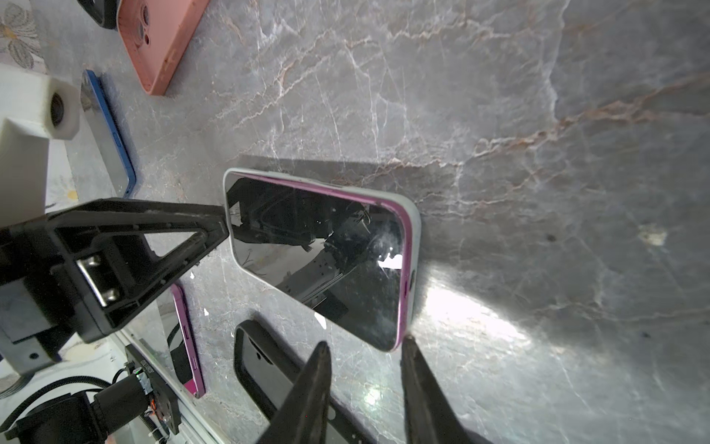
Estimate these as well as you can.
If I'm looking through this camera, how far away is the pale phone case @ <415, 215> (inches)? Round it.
4 in

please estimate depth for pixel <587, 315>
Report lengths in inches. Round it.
4 in

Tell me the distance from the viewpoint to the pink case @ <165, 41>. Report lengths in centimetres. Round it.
21 cm

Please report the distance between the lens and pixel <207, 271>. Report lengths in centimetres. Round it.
25 cm

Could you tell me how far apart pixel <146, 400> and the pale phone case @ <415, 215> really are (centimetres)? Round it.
57 cm

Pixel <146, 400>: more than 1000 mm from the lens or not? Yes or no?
no

